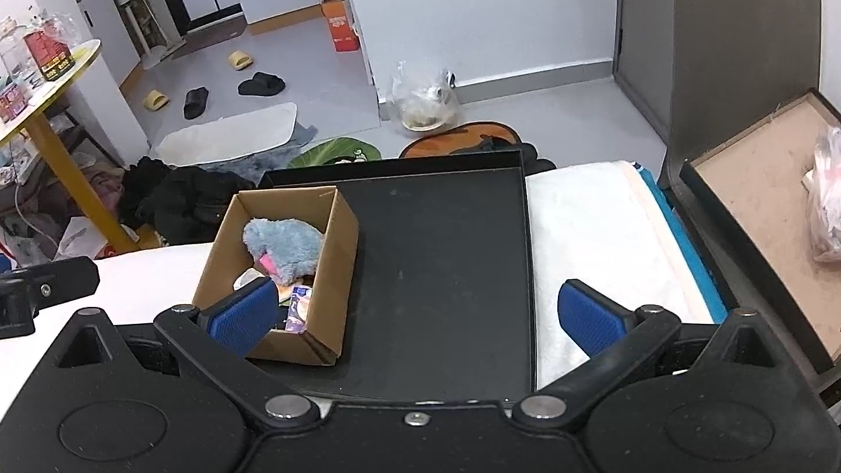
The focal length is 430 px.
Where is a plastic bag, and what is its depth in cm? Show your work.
Location: (422, 98)
Endpoints: (389, 92), (458, 107)
Apparent size = √((458 - 389)² + (107 - 92)²) = 71 px
Physical size ≈ 23.3 cm
Depth = focal length × physical size / apparent size = 430 × 23.3 / 71 = 141.1 cm
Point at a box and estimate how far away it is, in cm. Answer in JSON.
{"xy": [335, 11], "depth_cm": 186.4}
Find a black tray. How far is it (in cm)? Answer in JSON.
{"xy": [441, 293], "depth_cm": 48.8}
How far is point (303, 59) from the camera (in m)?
2.02
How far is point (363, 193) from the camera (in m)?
0.63
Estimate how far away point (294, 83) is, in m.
1.86
